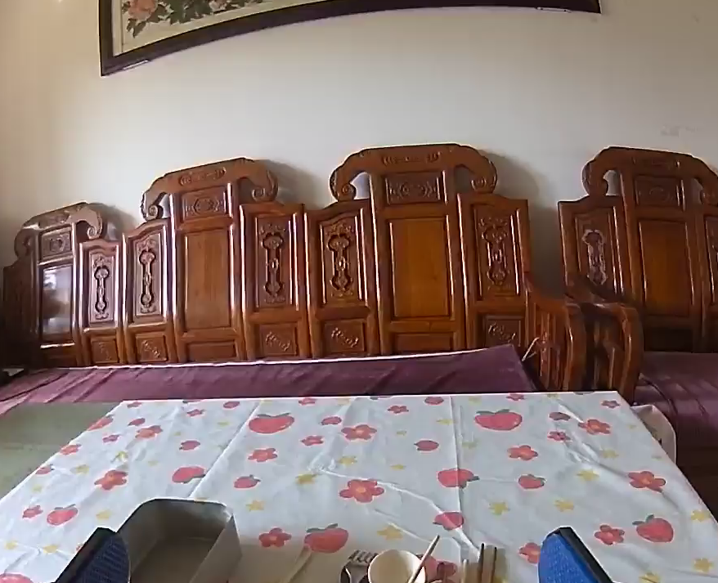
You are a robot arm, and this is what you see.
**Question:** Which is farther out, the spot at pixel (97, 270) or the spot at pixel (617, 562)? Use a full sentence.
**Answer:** Looking at the spot at pixel (97, 270) and the spot at pixel (617, 562), the one further back is the spot at pixel (97, 270).

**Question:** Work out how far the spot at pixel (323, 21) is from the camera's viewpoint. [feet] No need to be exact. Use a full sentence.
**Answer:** The distance from the camera to the spot at pixel (323, 21) comes out to 5 ft.

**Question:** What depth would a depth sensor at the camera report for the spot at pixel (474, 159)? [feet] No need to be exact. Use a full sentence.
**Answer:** Relative to the camera, the spot at pixel (474, 159) sits at a depth of 5 ft.

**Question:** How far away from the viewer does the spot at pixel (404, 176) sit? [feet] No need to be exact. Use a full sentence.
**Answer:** The range from the camera to the spot at pixel (404, 176) is 5 ft.

